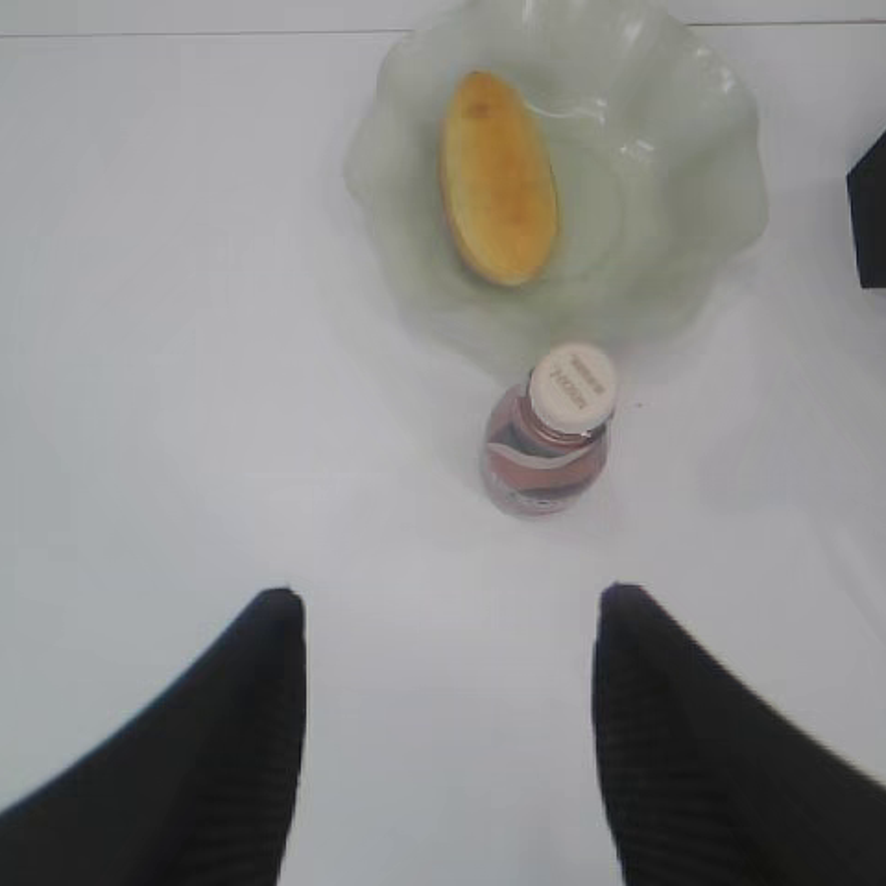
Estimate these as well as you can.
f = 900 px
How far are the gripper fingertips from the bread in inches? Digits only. 14.9
